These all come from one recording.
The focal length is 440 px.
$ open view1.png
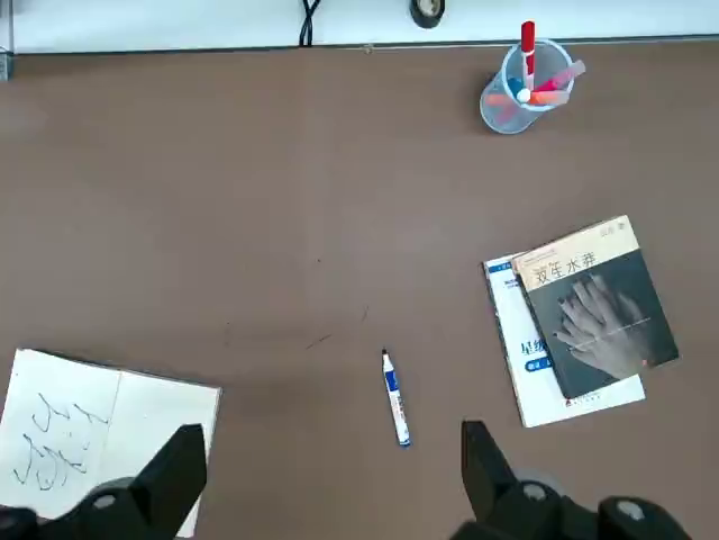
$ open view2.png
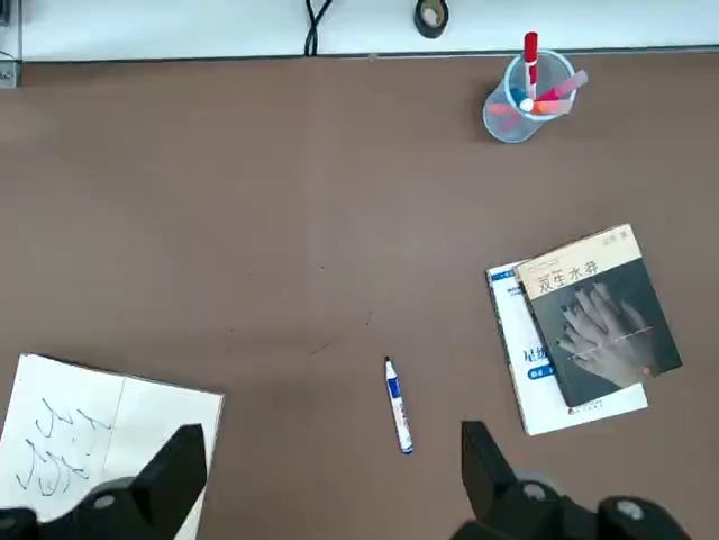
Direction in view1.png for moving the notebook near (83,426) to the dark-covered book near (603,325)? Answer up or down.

Up

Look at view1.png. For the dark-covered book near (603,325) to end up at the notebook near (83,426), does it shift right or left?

Left

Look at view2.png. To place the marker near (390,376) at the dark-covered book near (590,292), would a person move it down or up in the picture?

Up

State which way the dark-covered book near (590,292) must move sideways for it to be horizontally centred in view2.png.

Left

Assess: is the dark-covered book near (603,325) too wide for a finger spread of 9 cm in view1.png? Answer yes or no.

Yes

